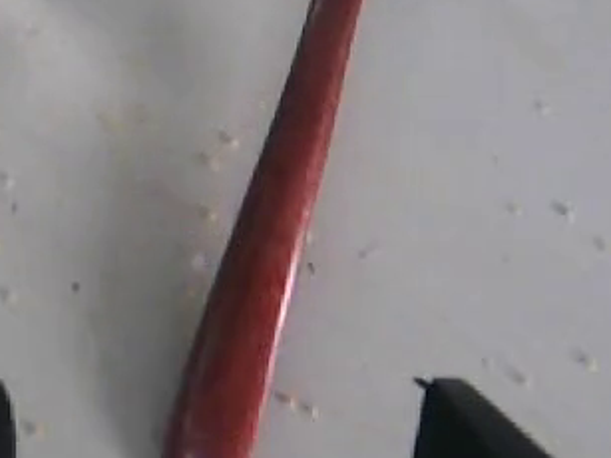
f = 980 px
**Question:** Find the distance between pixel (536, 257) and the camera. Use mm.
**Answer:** ~185 mm.

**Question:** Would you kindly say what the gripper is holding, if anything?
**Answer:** Nothing that can be seen.

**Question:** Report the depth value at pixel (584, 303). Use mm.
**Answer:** ~187 mm.

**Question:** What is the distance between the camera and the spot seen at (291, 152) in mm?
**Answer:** ~175 mm.

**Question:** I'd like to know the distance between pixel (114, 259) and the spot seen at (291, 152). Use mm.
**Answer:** ~37 mm.

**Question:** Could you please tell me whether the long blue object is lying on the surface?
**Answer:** It's lying there, but it's red, not blue.

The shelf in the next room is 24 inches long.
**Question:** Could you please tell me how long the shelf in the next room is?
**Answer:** 24 inches.

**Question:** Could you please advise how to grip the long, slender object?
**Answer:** Close the jaws across its narrow width.

